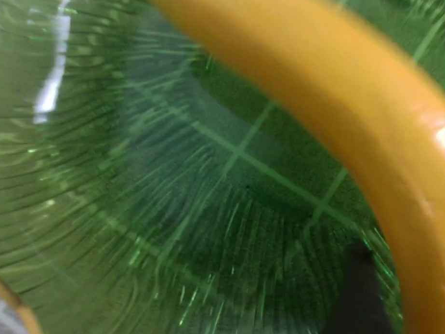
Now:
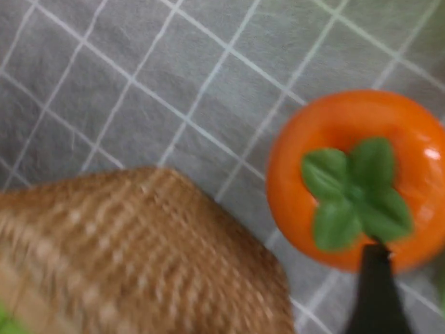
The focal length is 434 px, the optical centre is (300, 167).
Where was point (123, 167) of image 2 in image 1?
out of view
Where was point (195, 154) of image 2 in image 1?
out of view
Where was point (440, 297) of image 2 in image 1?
out of view
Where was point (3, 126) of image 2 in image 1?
out of view
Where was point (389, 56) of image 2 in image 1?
out of view
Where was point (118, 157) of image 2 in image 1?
out of view
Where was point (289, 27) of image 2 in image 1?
out of view
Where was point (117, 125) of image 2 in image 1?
out of view
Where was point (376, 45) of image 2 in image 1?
out of view
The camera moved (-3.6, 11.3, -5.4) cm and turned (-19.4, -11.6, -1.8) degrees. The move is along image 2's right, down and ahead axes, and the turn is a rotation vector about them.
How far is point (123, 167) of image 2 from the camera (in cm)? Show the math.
Same point in image 1: out of view, so can't triangulate
Estimated depth ~ 27.1 cm
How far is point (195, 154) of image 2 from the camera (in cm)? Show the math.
Same point in image 1: out of view, so can't triangulate
Estimated depth ~ 26.1 cm
